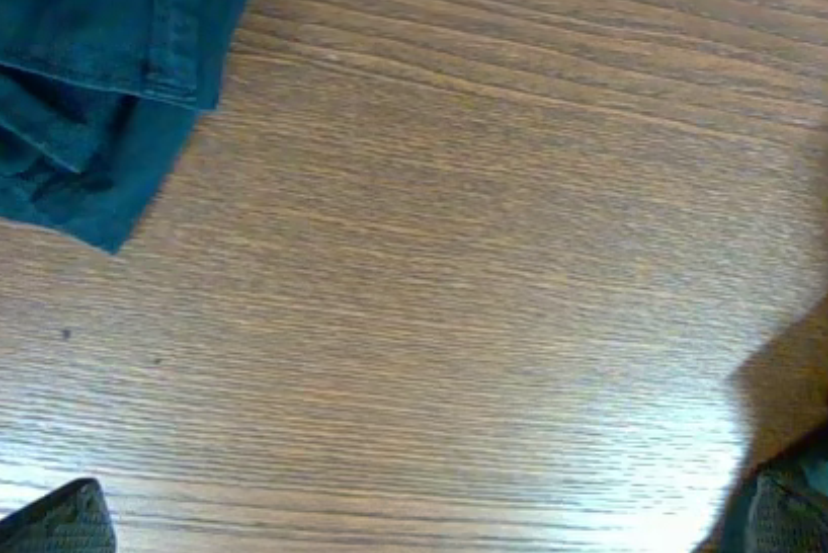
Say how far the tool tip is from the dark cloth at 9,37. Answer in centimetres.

The Euclidean distance from the gripper fingertips to the dark cloth at 9,37 is 15.2 centimeters.

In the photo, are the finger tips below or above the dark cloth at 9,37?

The finger tips appear below the dark cloth at 9,37 in the photo.

